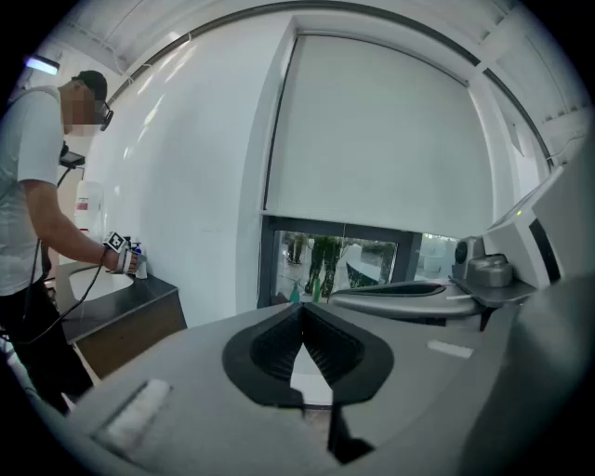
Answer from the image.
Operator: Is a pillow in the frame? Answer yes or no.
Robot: No
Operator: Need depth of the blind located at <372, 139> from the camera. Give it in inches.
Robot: 20.6 in
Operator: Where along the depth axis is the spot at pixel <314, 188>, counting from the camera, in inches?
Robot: 22.7 in
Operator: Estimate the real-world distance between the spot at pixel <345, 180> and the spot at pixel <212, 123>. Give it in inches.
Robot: 23.4 in
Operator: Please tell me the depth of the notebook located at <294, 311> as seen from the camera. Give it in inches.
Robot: Notebook not visible
